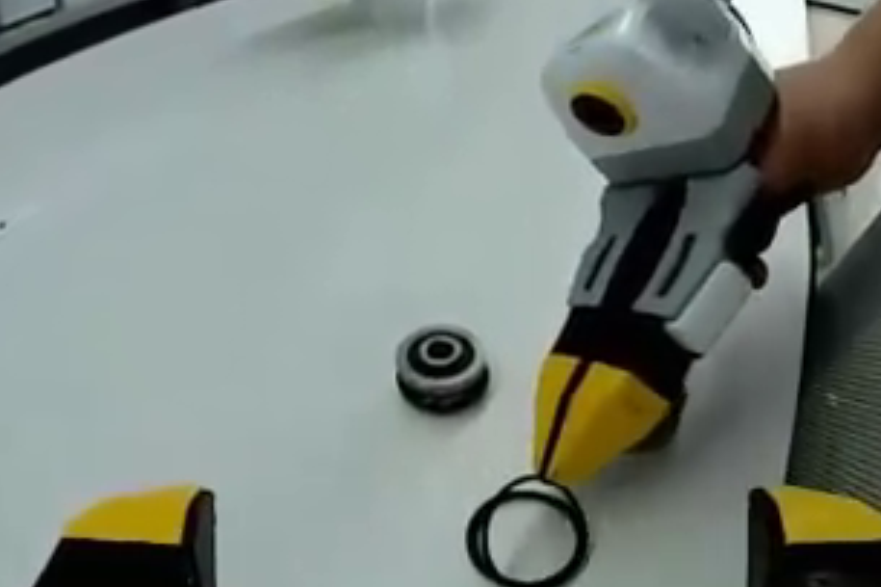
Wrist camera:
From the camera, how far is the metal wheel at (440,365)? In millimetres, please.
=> 267 mm
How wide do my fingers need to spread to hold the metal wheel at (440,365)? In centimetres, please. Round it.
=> 4 cm
